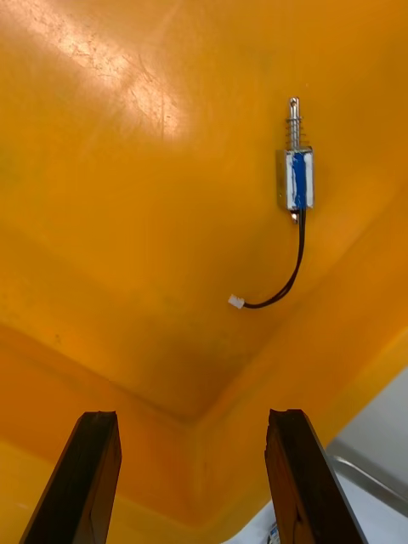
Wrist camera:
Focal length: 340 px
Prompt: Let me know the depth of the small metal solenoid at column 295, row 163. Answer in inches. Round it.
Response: 7 in

